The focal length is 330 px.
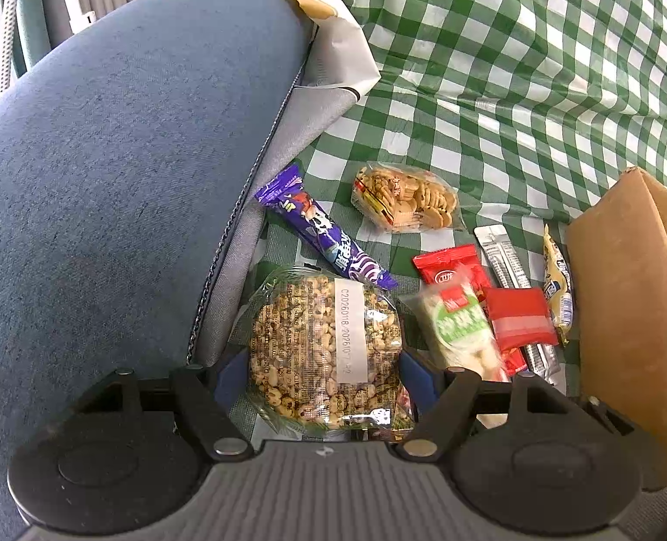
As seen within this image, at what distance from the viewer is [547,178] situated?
35.1 centimetres

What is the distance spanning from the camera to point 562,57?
302 millimetres

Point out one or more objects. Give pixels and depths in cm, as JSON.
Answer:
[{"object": "green checked cloth", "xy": [509, 93], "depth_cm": 37.4}, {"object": "biscuit pack", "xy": [405, 198], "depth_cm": 26.2}, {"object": "purple bar", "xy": [323, 232], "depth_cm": 22.2}, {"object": "blue cushion", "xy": [118, 180], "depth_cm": 10.5}]

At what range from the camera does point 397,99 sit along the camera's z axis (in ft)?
1.179

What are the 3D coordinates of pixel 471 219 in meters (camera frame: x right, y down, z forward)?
(0.137, -0.051, 0.298)

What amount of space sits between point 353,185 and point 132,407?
265 mm

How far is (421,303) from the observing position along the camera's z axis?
0.223 meters

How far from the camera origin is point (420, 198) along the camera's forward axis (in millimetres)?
266

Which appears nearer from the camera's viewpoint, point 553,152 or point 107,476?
point 107,476

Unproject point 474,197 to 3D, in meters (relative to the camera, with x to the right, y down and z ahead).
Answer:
(0.146, -0.077, 0.308)

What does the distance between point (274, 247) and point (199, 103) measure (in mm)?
110

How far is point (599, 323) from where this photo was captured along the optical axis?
23.0 cm

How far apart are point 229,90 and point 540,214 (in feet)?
1.106

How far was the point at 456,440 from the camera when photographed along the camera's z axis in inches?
2.47

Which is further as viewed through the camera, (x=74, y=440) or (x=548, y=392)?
(x=548, y=392)

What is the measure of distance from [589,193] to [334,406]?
0.474 m

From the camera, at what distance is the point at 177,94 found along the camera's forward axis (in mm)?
133

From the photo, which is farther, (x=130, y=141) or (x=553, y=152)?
(x=553, y=152)
